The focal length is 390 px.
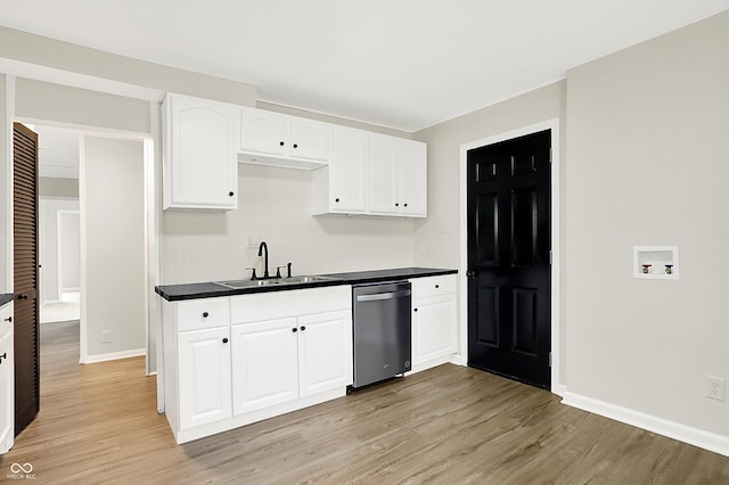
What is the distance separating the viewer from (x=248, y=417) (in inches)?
105

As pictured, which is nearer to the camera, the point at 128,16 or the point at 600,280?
the point at 128,16

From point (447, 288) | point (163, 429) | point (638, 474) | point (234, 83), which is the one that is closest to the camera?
point (638, 474)

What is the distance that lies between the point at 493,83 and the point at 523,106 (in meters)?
0.39

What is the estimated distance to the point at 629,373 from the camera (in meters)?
2.63

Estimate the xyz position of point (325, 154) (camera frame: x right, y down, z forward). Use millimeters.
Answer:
(-349, -784, 3424)

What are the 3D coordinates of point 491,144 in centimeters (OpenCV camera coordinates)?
(121, -94, 366)

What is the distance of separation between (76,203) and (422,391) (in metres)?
9.48

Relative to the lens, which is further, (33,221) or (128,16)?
(33,221)

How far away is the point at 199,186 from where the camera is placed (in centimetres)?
279

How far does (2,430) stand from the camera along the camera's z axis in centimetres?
216

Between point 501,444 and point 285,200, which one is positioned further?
point 285,200

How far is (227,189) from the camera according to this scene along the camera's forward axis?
2889 mm

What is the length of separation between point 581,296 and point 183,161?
307cm

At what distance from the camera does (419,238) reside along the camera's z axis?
445 cm

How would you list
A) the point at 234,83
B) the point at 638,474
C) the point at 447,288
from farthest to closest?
the point at 447,288, the point at 234,83, the point at 638,474

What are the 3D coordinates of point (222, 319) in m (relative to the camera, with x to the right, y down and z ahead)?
(-0.93, 0.50, 2.51)

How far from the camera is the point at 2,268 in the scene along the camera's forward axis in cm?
241

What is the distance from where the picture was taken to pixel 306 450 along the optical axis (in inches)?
91.4

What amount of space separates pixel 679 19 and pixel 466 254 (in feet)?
7.66

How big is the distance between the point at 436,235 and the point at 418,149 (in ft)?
3.10

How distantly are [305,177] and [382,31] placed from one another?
1.64m

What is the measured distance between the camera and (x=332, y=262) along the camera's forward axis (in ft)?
12.8
